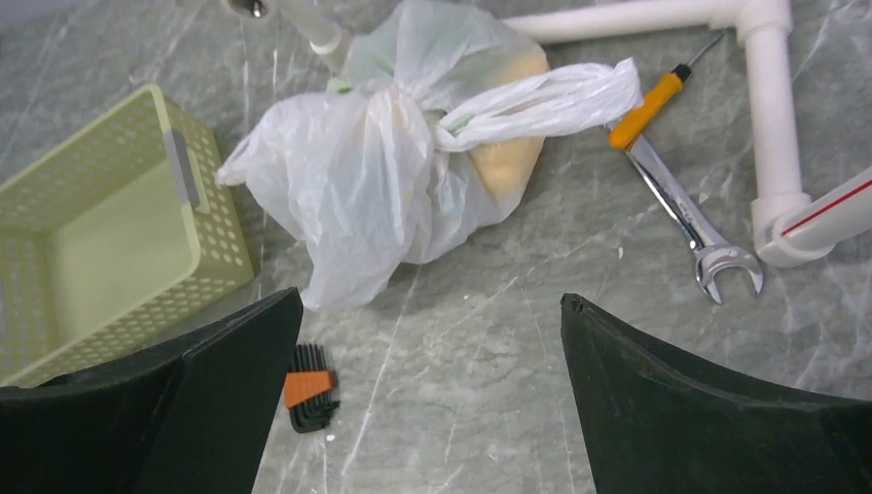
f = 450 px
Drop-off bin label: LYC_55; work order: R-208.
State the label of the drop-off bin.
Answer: The drop-off bin is labelled LYC_55.
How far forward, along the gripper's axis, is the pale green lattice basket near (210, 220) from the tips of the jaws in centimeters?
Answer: 19.9cm.
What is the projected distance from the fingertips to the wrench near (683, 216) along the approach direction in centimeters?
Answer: 15.2cm.
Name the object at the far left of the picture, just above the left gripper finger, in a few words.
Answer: Pale green plastic basket
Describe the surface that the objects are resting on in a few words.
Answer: Grey marble-patterned surface with pale veins
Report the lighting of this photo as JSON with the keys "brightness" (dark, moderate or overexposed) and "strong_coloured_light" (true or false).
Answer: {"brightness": "moderate", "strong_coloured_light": false}
